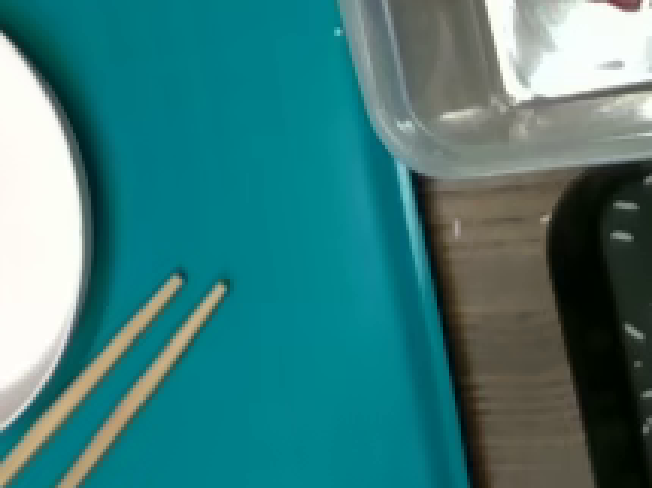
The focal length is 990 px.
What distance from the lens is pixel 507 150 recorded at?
0.210 m

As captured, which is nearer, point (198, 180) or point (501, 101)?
point (501, 101)

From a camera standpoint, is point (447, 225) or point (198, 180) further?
point (198, 180)

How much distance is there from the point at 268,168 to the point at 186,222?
1.50 inches

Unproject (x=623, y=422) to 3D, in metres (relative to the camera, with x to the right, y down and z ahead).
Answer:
(0.088, 0.053, 0.308)

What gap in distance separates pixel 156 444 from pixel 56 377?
0.048 m

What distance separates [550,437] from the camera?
317 mm

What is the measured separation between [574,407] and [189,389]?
0.439ft

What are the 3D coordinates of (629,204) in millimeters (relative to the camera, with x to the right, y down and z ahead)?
(88, -12, 298)

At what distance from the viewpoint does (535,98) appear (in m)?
0.305

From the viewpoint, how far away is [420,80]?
22.5cm

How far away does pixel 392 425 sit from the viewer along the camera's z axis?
33.6cm

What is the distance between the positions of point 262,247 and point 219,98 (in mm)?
54

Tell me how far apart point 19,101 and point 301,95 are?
0.114 m

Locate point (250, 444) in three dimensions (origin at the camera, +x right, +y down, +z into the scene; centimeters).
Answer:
(-2.8, 7.0, 35.5)

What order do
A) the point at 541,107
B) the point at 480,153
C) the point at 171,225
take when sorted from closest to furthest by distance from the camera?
the point at 480,153 < the point at 541,107 < the point at 171,225

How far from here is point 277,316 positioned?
344mm

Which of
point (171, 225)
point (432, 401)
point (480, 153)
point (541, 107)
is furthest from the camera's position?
point (171, 225)

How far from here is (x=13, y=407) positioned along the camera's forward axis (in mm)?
375

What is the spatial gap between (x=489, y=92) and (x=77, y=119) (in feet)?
0.503

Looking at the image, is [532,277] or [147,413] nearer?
[532,277]

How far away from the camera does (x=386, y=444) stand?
337 mm

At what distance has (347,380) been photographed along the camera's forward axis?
33.9 cm
